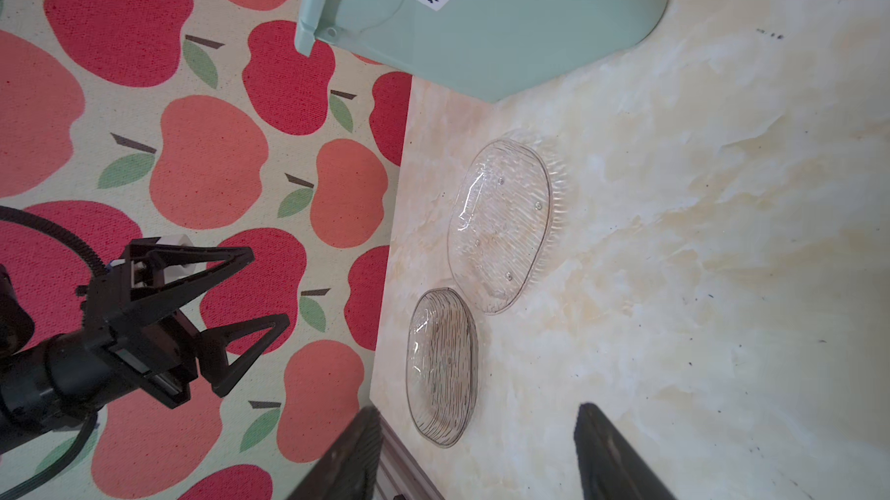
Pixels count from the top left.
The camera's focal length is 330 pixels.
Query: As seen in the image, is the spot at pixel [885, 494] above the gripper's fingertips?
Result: No.
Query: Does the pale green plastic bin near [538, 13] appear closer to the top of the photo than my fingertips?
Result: Yes.
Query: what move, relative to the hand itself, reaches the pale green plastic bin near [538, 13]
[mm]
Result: Right: 41 millimeters, up: 110 millimeters, forward: 178 millimeters.
